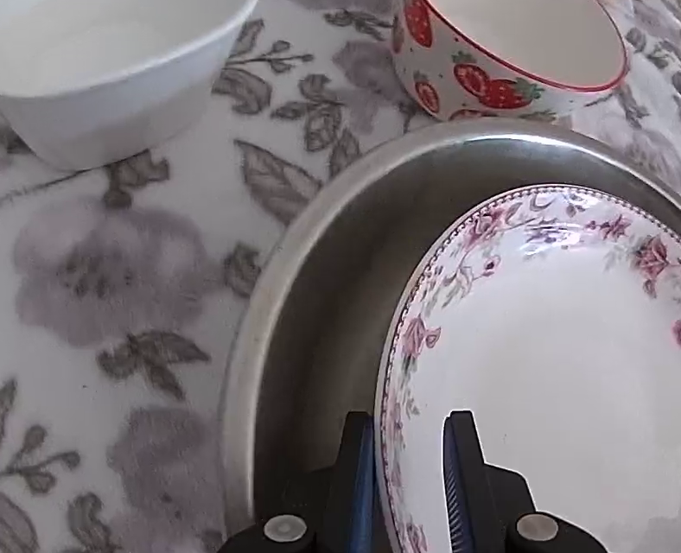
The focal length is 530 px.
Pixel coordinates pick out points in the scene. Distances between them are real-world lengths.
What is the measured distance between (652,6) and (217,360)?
46.7 centimetres

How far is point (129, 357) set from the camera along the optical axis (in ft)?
0.555

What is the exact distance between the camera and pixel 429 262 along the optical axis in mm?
140

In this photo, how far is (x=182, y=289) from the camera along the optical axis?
0.183 m

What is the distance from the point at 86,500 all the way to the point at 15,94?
125 mm

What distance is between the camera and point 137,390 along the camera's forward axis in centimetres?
16.6

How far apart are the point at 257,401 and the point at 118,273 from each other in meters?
0.096

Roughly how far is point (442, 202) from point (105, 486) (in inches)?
5.52

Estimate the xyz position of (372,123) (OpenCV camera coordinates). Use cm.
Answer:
(1.3, -6.9, 23.3)

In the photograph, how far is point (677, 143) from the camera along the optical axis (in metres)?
0.293

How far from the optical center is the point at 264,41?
0.783ft

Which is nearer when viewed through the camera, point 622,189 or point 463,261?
point 463,261

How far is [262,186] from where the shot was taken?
20.7 cm

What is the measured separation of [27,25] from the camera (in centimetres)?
18.5

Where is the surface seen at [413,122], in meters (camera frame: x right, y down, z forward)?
(0.033, -0.072, 0.239)

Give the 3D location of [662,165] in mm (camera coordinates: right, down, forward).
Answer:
(197, -71, 280)

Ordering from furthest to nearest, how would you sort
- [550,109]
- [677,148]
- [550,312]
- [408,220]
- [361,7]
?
1. [677,148]
2. [361,7]
3. [550,109]
4. [550,312]
5. [408,220]

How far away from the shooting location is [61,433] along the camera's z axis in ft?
0.504

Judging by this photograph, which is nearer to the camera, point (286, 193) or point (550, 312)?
point (550, 312)

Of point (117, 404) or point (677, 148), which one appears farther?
point (677, 148)

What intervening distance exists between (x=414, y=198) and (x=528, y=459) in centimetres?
9.4

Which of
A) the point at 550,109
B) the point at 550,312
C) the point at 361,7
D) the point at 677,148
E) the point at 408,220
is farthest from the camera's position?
the point at 677,148

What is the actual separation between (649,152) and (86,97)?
30.1 cm
